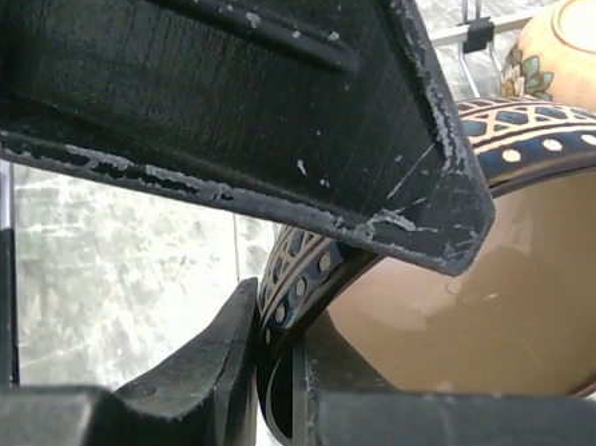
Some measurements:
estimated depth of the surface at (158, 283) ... 40.9 cm
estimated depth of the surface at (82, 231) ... 45.3 cm
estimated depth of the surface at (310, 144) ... 7.4 cm
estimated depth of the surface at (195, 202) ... 7.1 cm
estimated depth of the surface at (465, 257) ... 8.2 cm
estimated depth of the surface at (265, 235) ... 41.1 cm
